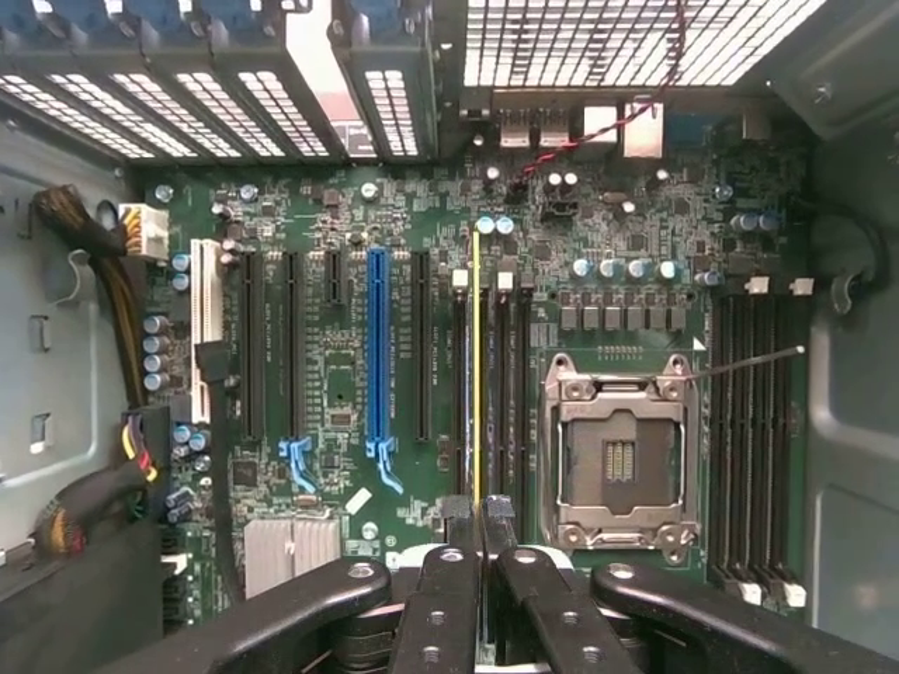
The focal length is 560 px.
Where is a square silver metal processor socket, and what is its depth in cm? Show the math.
Location: (618, 455)
Endpoints: (618, 374), (618, 548)
Size in the image = 548 − 374 = 174 px
Actual size ≈ 8.4 cm
Distance = focal length × actual size / size in the image = 560 × 8.4 / 174 = 27.0 cm
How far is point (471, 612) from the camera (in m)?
0.087
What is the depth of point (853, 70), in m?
0.182
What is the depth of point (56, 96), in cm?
18.6
